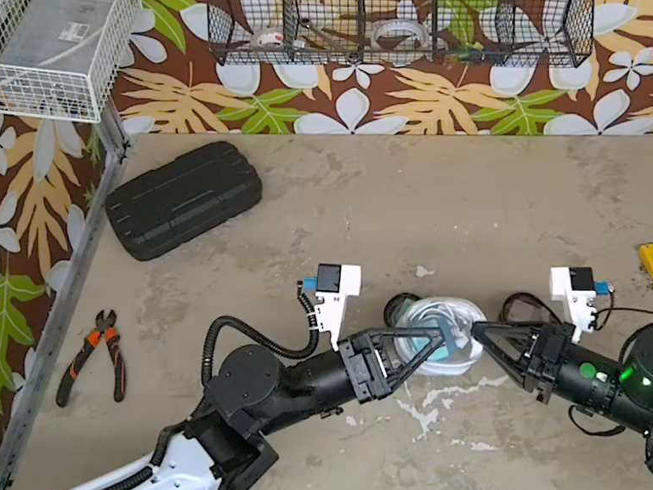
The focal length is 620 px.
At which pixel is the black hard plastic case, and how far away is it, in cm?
(147, 213), 104.3 cm
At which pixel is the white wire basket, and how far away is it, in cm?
(42, 35), 86.9 cm
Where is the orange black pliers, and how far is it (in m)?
(105, 321), 0.976 m
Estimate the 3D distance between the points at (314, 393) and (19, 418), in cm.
58.5
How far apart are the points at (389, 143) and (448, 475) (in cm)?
63.3
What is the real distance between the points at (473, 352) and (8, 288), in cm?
69.4
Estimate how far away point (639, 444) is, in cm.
87.3
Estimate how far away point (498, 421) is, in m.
0.89
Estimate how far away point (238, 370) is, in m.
0.57
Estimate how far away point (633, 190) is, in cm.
117.7
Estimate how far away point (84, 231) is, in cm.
115.1
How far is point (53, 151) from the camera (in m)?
1.04
